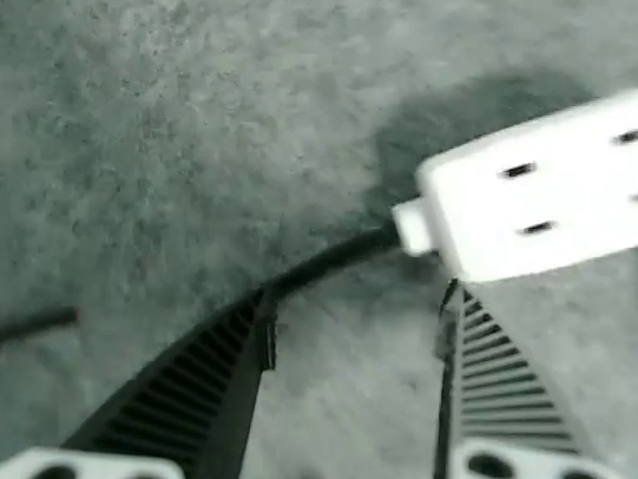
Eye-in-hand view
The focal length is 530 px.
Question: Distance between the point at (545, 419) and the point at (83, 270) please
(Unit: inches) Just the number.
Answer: 6.5

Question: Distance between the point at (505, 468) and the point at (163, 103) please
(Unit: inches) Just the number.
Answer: 5.9

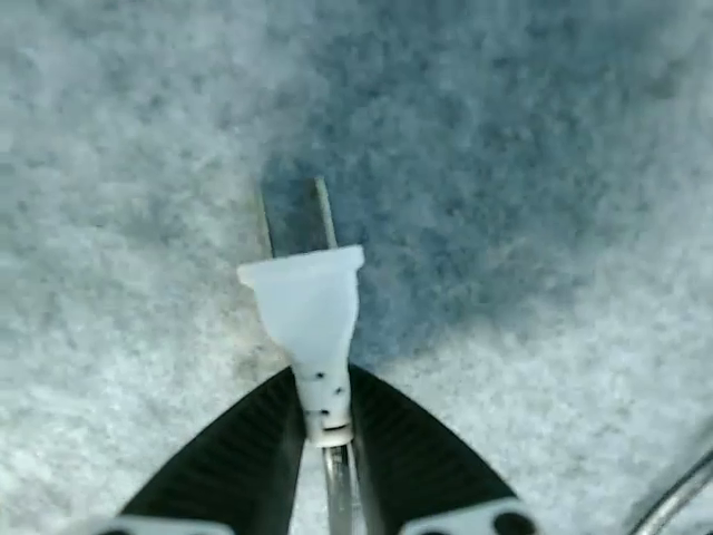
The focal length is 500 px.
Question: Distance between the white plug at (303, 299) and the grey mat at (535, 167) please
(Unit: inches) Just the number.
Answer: 2.0

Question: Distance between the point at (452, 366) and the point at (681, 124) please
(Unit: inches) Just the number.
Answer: 2.7

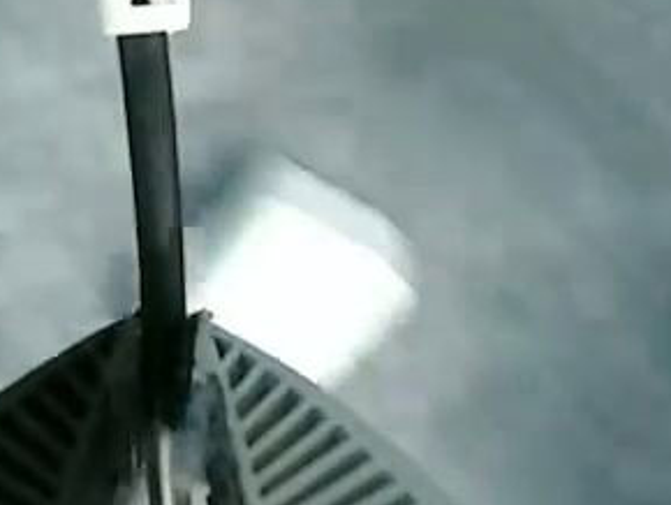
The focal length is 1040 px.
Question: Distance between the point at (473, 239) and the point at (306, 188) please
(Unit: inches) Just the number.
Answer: 1.4

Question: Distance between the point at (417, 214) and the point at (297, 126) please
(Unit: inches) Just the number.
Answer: 1.2

